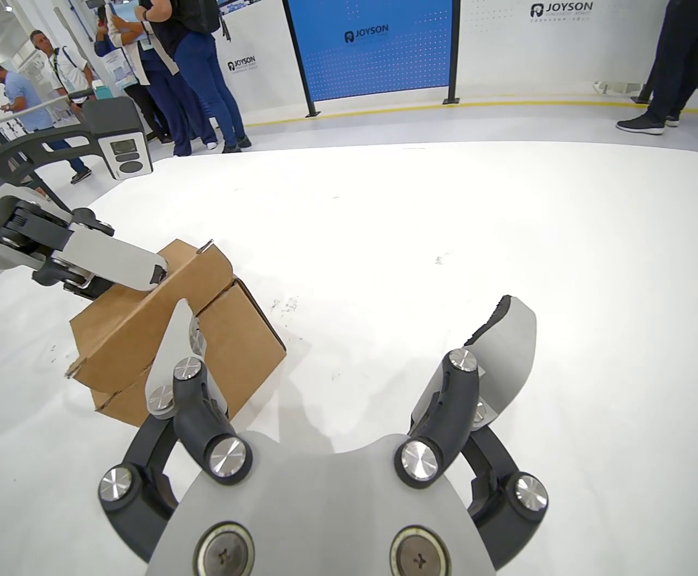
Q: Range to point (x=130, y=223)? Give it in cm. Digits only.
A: 41.8
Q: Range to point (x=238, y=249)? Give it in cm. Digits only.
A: 30.3
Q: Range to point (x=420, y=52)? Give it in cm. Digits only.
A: 213.5
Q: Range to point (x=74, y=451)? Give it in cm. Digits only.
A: 18.4
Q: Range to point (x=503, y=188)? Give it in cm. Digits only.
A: 26.4
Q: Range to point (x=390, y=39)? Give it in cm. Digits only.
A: 214.1
